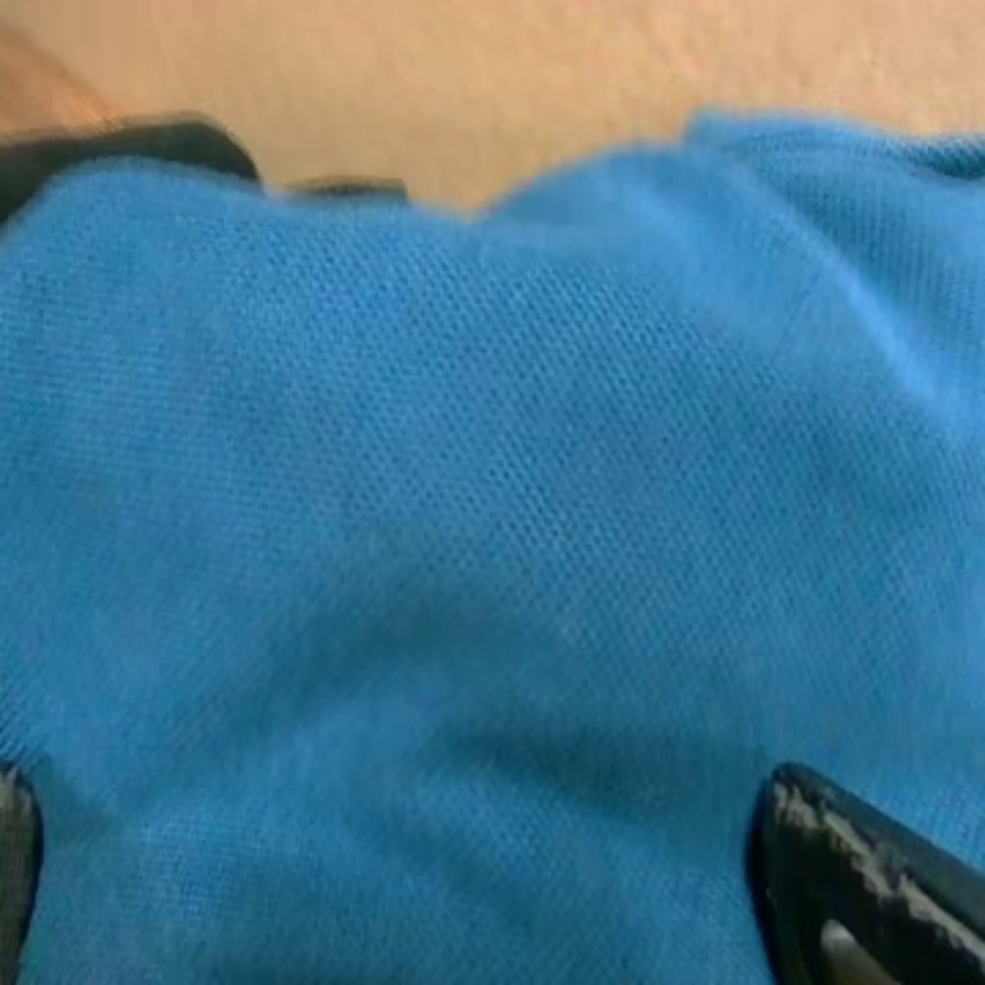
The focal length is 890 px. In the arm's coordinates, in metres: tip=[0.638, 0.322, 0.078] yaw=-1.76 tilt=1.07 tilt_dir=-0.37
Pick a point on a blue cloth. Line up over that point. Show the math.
Blue cloth: pixel (482, 548)
Where the gripper would land: (395, 808)
Offset right in the image: about 0.001 m
Offset up in the image: about 0.020 m
Image right, in the arm's axes = (cos(yaw), sin(yaw)) = (cos(-1.76), sin(-1.76)) = (-0.188, -0.982)
Image up, in the arm's axes = (-sin(yaw), cos(yaw)) = (0.982, -0.188)
Move = offset right * image right + offset up * image up = 0.001 * (-0.188, -0.982) + 0.020 * (0.982, -0.188) = (0.019, -0.005) m
Target = tip + move = (0.638, 0.322) + (0.019, -0.005) = (0.657, 0.317) m
Length of the move = sqrt(0.019^2 + (-0.005)^2) = 0.01965 m
Lined up before the move (within 0.02 m)? 0.01965 < 0.02, so yes
